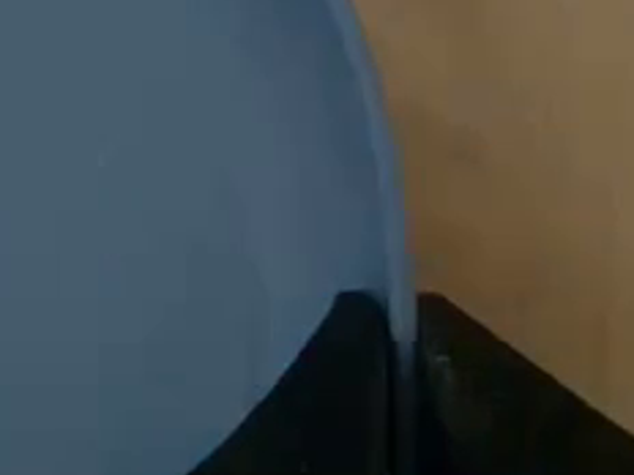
Looking through the camera, the point at [479, 304] is about 13 cm away.
Measured in 3D, the distance from the point at [351, 121] to the point at [586, 4] is 4 cm.
Measured point to point, the point at [455, 20] and the point at [479, 304] are 4 cm apart.
The straight-line distance between the point at [274, 107] and the point at [444, 260] is 3 cm.
Of the two, the point at [351, 121] and the point at [444, 260], the farther is the point at [444, 260].
The point at [165, 55] lies at roughly 12 cm from the camera.
The point at [455, 20] appears at a camera distance of 13 cm.
